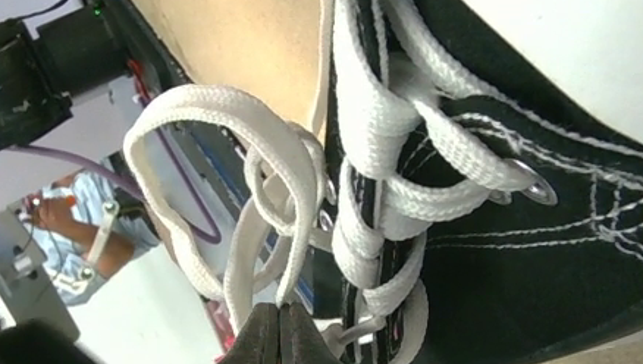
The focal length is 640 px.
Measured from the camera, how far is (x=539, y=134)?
0.252ft

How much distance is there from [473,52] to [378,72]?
0.014 m

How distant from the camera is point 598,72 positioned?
0.219ft

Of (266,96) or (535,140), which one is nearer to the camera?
(535,140)

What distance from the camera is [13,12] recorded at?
78.7 cm

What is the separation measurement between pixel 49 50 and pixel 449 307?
443 millimetres

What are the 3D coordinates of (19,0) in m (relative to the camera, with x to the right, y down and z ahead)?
(-0.369, -0.221, 0.782)

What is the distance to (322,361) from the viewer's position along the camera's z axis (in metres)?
0.102

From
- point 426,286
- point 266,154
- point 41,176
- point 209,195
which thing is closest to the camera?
point 266,154

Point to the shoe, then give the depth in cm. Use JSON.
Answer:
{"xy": [590, 251], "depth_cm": 9.3}

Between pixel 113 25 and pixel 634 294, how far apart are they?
485mm

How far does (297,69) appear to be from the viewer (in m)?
0.251

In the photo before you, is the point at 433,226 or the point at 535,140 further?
the point at 433,226

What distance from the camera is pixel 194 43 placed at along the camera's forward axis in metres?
0.376

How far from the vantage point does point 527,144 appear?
0.080 m

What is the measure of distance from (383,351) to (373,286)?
29mm

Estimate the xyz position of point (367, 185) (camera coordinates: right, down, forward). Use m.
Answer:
(0.008, 0.001, 0.110)

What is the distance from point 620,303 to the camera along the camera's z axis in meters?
0.096
